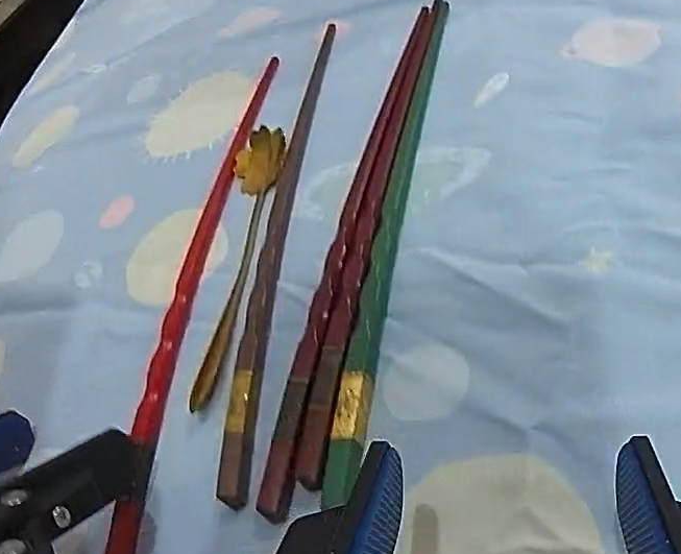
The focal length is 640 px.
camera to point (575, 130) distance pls 0.208 meters
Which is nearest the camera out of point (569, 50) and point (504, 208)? Point (504, 208)
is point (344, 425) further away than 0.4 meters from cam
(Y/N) N
